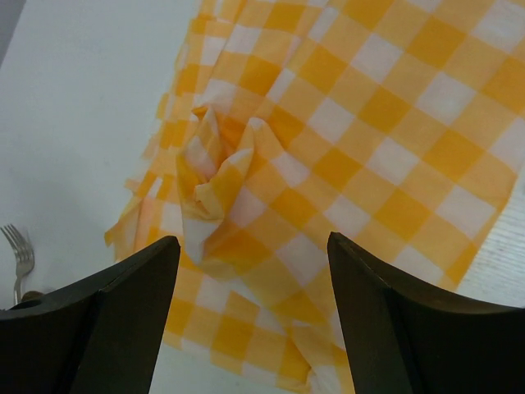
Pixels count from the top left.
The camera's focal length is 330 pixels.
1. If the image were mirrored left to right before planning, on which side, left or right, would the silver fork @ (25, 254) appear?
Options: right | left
right
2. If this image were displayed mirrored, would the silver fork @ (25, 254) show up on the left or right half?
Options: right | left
right
